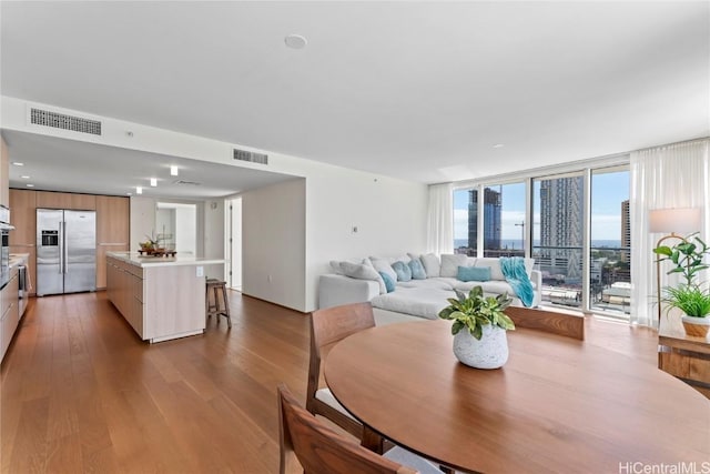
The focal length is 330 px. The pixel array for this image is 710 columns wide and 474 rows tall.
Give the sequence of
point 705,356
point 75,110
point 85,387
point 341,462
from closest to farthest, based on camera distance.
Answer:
point 341,462 < point 705,356 < point 85,387 < point 75,110

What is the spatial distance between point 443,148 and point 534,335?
3.41 meters

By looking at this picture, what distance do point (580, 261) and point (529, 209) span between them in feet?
4.02

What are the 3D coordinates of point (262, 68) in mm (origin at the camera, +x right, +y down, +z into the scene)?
(-673, -1225, 2371)

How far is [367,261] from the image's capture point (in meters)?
5.09

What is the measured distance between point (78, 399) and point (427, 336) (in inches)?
104

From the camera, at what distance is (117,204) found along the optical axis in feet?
23.9

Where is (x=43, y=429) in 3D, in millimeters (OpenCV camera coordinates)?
(-1934, 1193, 2029)

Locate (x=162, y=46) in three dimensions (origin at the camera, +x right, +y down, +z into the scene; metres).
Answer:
(-1.23, -1.22, 2.09)

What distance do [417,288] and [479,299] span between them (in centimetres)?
385

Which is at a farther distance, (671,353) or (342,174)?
(342,174)

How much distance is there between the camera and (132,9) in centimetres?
177

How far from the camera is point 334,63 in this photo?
7.56 feet

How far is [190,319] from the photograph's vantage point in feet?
12.9

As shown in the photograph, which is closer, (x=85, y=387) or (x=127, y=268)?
(x=85, y=387)

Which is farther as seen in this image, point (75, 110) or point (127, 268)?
point (127, 268)

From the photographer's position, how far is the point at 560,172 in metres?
5.60

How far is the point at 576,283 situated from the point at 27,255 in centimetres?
888

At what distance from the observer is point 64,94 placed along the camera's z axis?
277 cm

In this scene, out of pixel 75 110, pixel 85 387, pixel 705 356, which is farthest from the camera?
pixel 75 110

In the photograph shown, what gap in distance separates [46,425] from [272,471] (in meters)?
1.57

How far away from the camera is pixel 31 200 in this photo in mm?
6293

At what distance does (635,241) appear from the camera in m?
4.60
